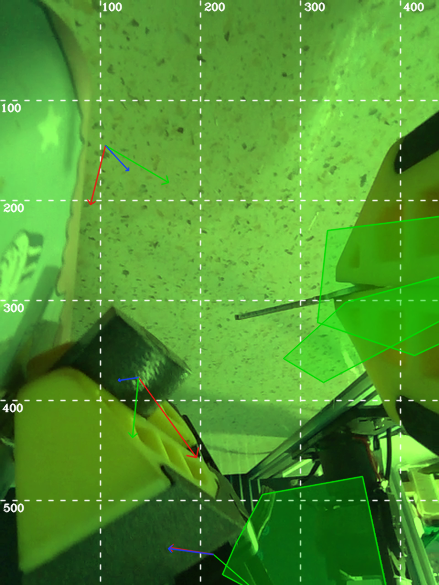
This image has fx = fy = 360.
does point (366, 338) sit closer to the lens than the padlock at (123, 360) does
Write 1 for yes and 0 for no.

1

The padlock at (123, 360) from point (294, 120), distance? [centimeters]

9.2 cm

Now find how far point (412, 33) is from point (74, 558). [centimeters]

15.7 cm

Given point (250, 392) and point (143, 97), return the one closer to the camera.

Point (143, 97)

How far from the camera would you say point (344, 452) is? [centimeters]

41.7 cm

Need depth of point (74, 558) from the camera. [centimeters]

7.9 cm

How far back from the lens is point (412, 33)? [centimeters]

9.8 cm

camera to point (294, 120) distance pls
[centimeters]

11.6 cm

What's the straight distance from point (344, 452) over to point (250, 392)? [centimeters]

18.8 cm

